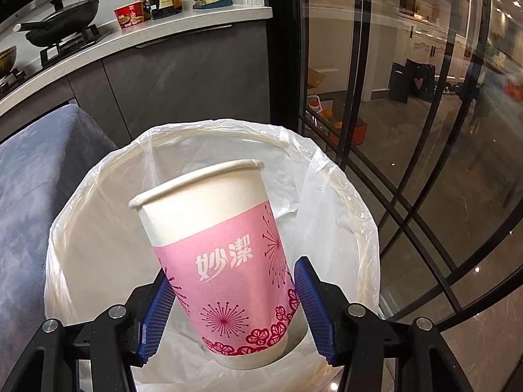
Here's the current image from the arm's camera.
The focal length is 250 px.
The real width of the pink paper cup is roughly 0.046m.
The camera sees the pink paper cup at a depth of 0.080m.
